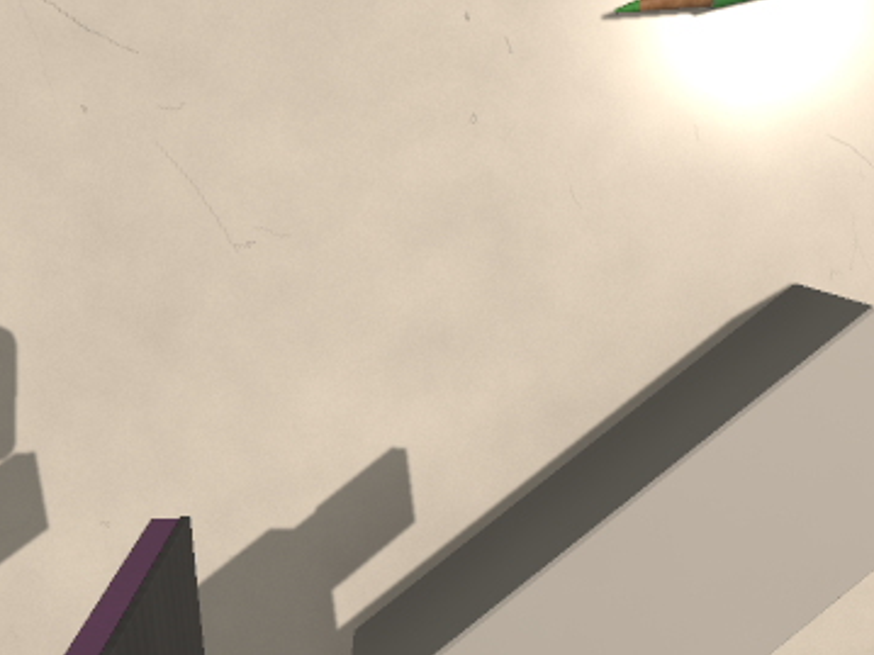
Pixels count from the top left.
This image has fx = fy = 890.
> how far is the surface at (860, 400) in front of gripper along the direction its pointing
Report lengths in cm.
9.7 centimetres more.
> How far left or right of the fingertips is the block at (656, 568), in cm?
Something like 2.9 centimetres right.
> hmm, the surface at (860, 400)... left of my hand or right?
The answer is right.
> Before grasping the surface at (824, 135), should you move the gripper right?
yes
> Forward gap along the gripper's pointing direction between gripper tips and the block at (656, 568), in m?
Estimated 0.085 metres.
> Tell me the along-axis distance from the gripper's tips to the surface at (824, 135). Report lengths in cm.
15.1 centimetres in the pointing direction.
